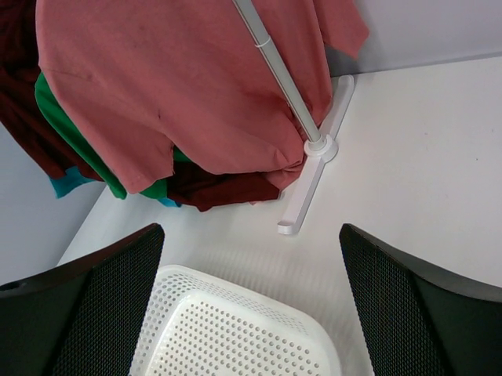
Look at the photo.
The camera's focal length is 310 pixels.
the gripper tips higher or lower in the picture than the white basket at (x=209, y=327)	higher
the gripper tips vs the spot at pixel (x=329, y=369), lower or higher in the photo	higher
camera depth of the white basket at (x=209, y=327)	50.1 centimeters
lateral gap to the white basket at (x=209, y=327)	7.2 centimeters to the left
